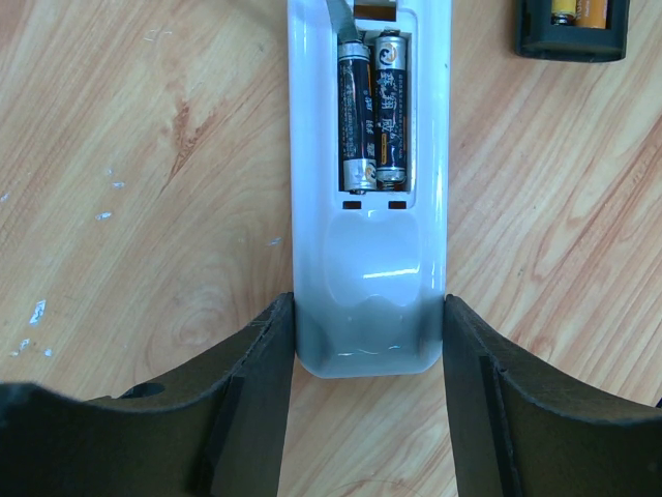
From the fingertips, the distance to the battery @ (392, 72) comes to 73 mm.
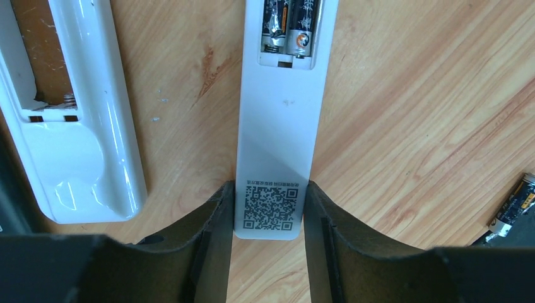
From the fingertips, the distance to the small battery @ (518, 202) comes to 155 mm.
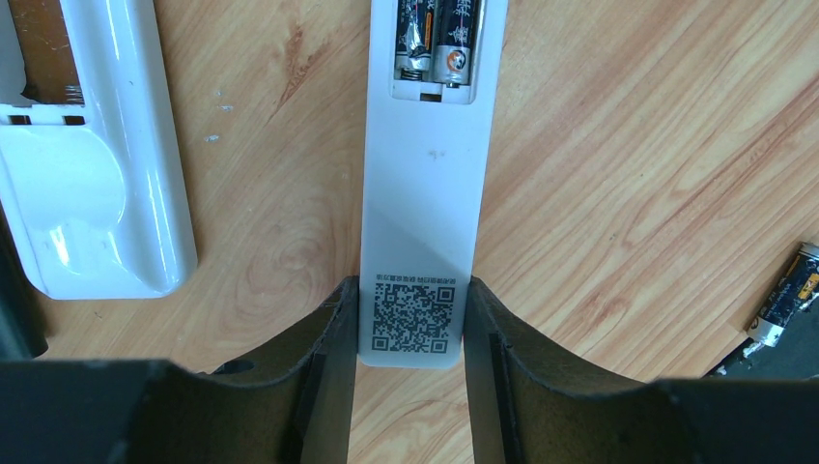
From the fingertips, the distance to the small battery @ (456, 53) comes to 77 mm.
